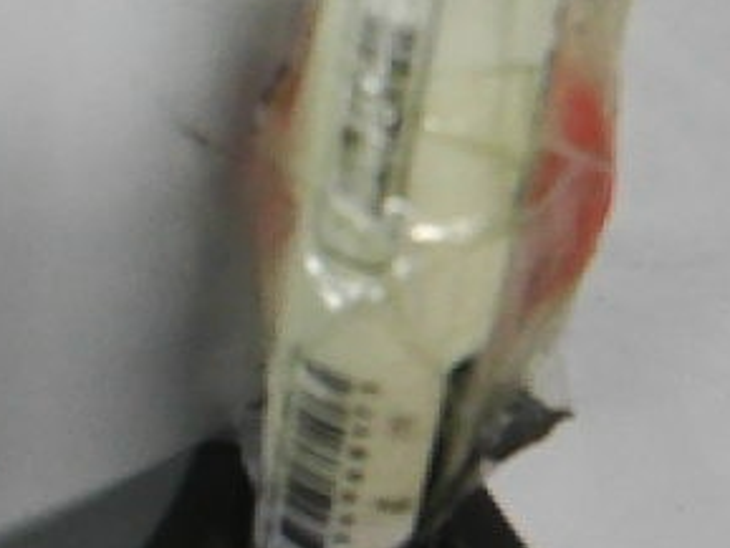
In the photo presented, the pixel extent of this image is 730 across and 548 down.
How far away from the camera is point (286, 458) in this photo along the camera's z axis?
0.300 feet

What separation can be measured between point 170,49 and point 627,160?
0.048 m

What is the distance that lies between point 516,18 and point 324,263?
0.021 metres

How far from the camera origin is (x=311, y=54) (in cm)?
8.4

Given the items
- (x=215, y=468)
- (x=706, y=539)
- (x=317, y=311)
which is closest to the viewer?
(x=317, y=311)

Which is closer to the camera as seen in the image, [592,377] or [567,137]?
[567,137]

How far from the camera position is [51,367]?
0.111m

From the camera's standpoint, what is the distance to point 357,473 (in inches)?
3.57

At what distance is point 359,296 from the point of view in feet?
0.274

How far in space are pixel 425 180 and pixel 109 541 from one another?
63 millimetres

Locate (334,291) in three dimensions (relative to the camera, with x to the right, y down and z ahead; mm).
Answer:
(-2, 1, 84)

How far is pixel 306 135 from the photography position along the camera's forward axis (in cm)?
8.3

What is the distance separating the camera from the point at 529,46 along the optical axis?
7.7cm

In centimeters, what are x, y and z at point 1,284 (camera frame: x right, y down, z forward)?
(-3.1, 0.1, 10.5)

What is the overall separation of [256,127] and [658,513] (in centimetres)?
8.1

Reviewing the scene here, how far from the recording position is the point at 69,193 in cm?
10.2

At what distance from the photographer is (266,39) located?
3.85 inches

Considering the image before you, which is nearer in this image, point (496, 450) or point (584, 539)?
point (496, 450)

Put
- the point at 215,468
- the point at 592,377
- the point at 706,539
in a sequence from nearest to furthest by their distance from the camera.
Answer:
the point at 215,468, the point at 592,377, the point at 706,539

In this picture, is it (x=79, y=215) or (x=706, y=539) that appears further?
(x=706, y=539)

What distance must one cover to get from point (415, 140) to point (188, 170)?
3.0 centimetres

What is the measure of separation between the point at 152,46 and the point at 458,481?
41mm

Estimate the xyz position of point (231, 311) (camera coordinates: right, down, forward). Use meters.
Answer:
(-0.012, 0.003, 0.113)
